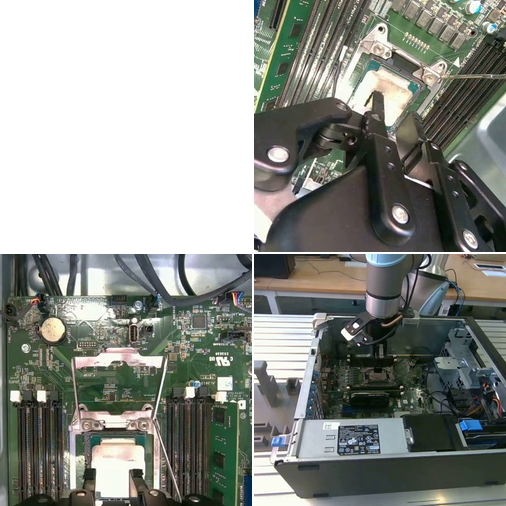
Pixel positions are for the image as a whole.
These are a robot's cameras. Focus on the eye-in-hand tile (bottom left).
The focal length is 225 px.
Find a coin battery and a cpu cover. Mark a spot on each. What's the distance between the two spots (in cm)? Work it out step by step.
Coin battery: pixel (52, 331), depth ~ 18.2 cm
Cpu cover: pixel (120, 359), depth ~ 18.2 cm
Offset across the image ~ 6.0 cm
Depth offset = 18.2 - 18.2 = 0.0 cm
Total distance = sqrt(offset across the image**2 + depth offset**2) = sqrt(6.0**2 + 0.0**2) = 6.0 cm
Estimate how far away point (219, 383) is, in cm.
18.9
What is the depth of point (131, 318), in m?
0.178
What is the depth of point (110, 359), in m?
0.182
